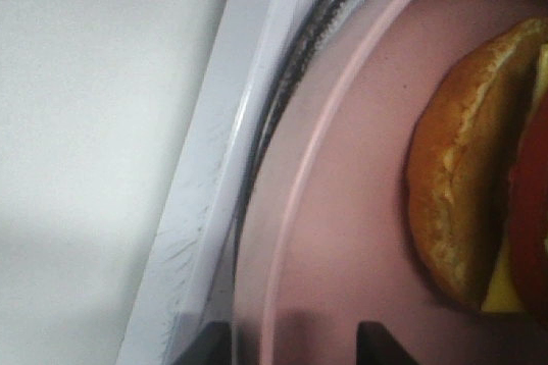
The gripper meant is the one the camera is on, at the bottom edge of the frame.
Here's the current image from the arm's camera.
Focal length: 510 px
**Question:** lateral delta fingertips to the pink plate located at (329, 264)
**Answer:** 1.1cm right

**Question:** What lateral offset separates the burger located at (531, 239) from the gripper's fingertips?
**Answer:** 6.2cm right

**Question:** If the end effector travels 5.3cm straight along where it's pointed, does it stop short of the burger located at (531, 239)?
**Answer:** no

